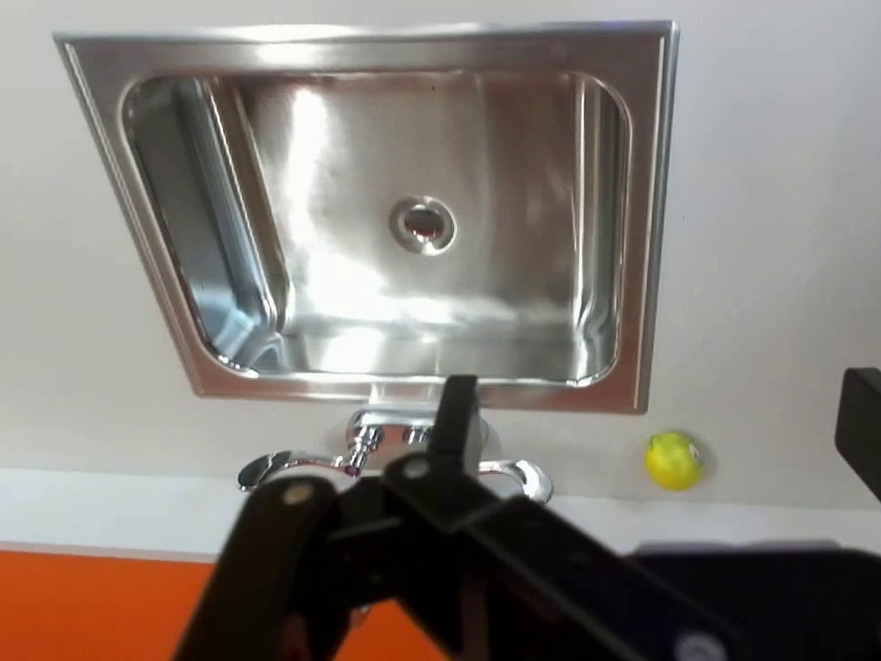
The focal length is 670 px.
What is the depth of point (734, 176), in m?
0.54
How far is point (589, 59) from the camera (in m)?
0.50
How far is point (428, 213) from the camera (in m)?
0.68
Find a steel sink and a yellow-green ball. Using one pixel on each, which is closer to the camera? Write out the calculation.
Steel sink: pixel (660, 229), depth ≈ 57.0 cm
Yellow-green ball: pixel (674, 462), depth ≈ 65.8 cm
Comparison: 57.0 < 65.8
Answer: steel sink
